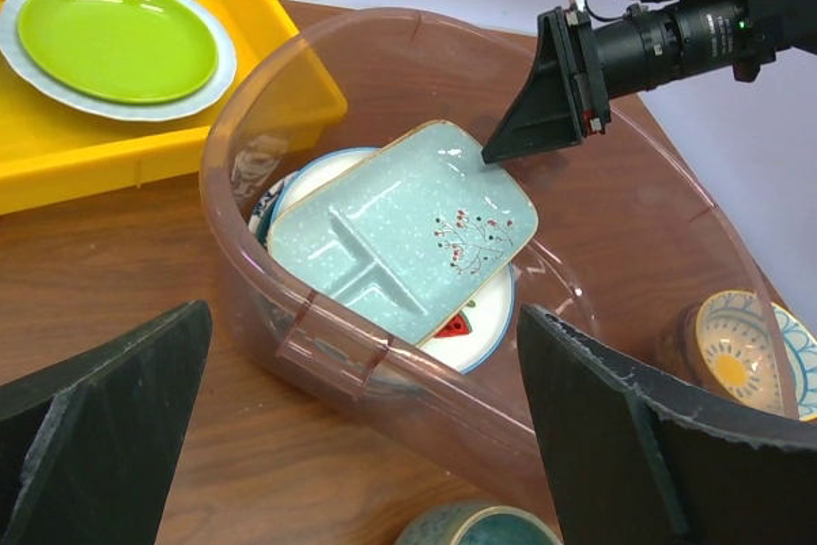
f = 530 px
Horizontal direction the yellow tray at <3, 133> must be moved in the image to align with the gripper: right.
To avoid the lime plate at <112, 38>, the gripper should sidestep right.
The answer for where the yellow tray at <3, 133> is vertically in the image relative to the lime plate at <112, 38> is down.
